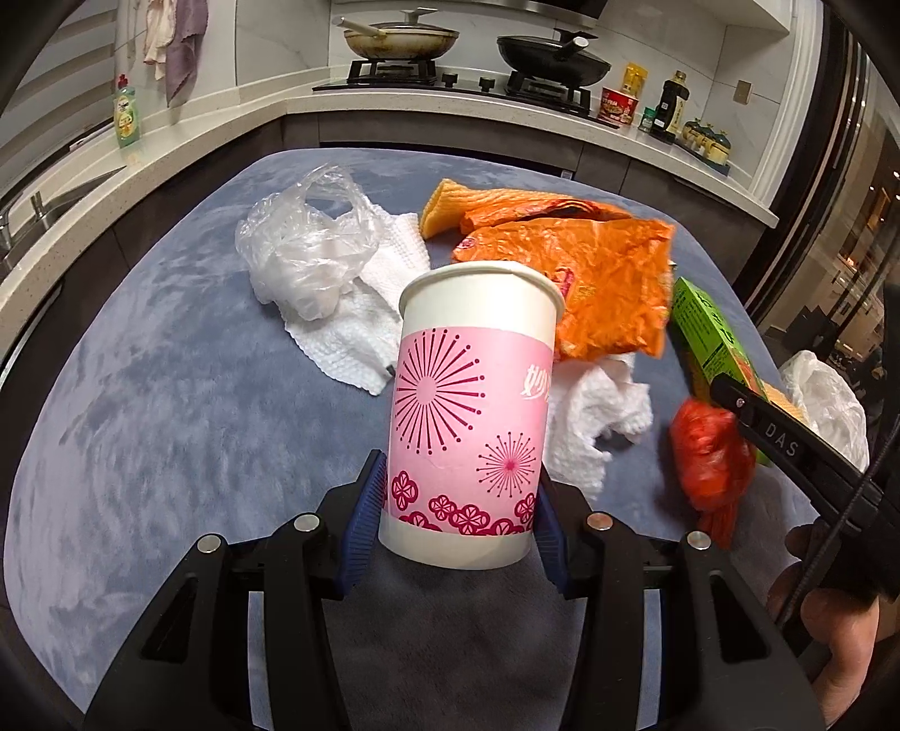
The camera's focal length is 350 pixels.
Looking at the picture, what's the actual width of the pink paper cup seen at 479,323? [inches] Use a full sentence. The pink paper cup seen at 479,323 has a width of 2 in.
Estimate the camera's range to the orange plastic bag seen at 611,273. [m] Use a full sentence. In this image, the depth of the orange plastic bag seen at 611,273 is roughly 0.15 m.
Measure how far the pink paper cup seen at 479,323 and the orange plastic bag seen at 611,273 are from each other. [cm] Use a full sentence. The distance of the pink paper cup seen at 479,323 from the orange plastic bag seen at 611,273 is about 9 cm.
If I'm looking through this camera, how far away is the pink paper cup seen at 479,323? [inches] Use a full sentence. Looking through the camera, the pink paper cup seen at 479,323 is about 4 in away.
